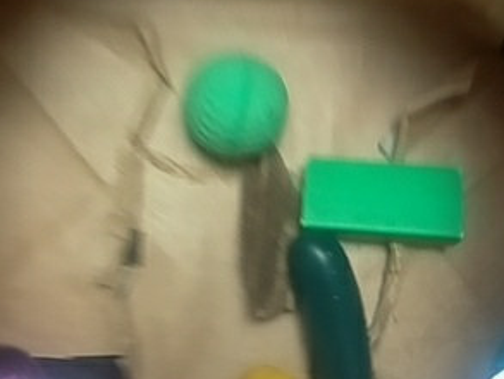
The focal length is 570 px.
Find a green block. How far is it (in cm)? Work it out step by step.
Position in the image: (362, 200)
Opposite edges: (304, 196), (463, 208)
Size in the image = √((463 - 304)² + (208 - 196)²) = 159 px
True size ≈ 6.1 cm
Distance from the camera = focal length × true size / size in the image = 570 × 6.1 / 159 = 21.9 cm
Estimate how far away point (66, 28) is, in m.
0.233
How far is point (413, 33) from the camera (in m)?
0.235
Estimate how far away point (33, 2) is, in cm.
23.2
